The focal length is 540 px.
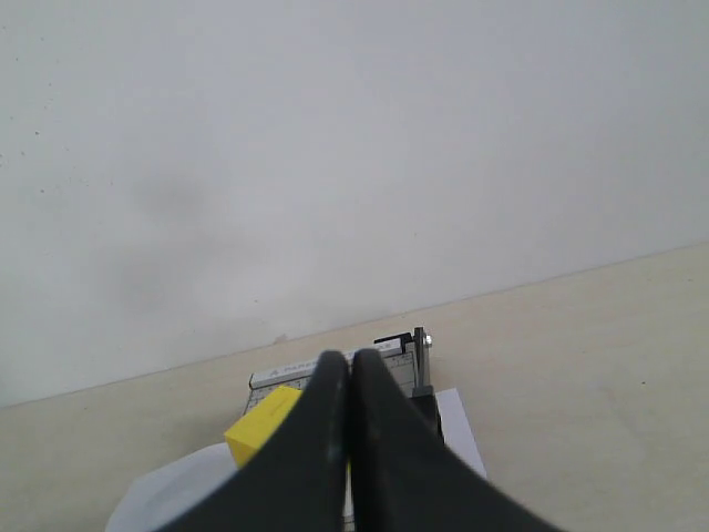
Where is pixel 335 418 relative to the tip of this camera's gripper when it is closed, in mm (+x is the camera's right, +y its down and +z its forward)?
(-2, -4, -33)

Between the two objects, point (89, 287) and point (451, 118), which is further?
point (89, 287)

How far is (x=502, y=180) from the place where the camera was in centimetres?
62.6

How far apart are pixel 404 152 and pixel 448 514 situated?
0.58 metres

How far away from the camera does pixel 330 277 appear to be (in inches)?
27.26

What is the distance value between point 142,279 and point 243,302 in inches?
5.23

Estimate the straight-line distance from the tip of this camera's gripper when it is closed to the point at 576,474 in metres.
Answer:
0.35

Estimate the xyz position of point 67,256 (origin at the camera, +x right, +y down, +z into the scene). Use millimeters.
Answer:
(-367, 18, 707)

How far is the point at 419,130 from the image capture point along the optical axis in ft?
2.00

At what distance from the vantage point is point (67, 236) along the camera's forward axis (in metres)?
0.70

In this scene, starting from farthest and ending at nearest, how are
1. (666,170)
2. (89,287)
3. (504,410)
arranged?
(89,287) > (666,170) > (504,410)

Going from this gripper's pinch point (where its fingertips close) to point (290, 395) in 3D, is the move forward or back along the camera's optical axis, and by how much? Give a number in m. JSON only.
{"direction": "forward", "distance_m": 0.306}

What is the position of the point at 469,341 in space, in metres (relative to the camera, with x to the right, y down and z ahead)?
(0.127, 0.109, 0.599)

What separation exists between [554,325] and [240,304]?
15.17 inches

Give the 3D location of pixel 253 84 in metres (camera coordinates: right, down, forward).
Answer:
(-0.110, -0.174, 0.604)

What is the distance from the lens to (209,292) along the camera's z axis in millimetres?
713

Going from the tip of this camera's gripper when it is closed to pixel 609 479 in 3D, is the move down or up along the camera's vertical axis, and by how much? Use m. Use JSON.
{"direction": "down", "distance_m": 0.134}

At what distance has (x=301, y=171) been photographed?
639 millimetres

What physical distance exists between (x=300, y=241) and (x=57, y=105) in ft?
1.04

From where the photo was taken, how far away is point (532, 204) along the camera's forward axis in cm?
63.5

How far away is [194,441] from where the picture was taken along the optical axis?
1.916 feet

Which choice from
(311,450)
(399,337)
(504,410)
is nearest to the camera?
(311,450)

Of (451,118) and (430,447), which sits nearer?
(430,447)

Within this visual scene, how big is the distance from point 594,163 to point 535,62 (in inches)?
5.19

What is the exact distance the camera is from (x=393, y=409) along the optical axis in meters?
0.09

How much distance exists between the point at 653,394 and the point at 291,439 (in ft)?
1.49
